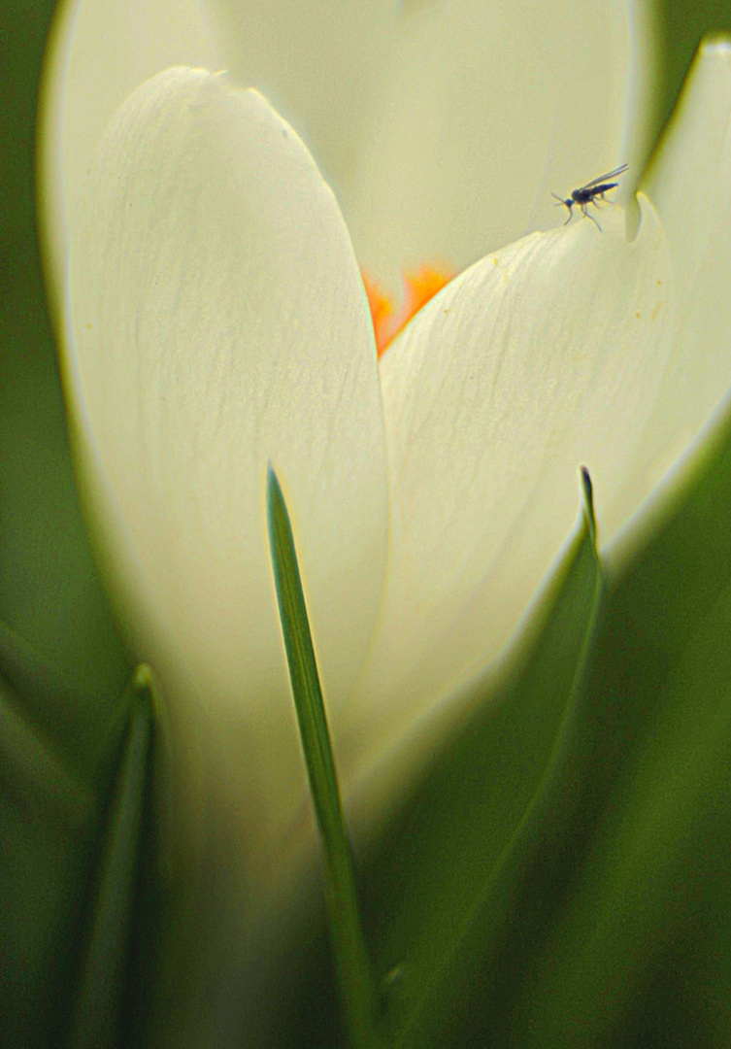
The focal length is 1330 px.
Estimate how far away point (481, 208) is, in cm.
7.1
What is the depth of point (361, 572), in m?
0.054
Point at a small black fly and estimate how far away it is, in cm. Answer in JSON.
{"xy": [590, 194], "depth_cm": 6.3}
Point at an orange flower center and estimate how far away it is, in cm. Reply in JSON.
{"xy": [408, 304], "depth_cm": 6.9}
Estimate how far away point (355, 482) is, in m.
0.052
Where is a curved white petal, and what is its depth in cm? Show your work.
Pixel: (231, 398)
Edges: (179, 68), (283, 818)
Span in pixels = √((283 − 179)² + (818 − 68)²) = 757 px
Actual span ≈ 2.9 cm
Distance = focal length × actual span / span in pixels = 1330 × 2.9 / 757 = 5.1 cm
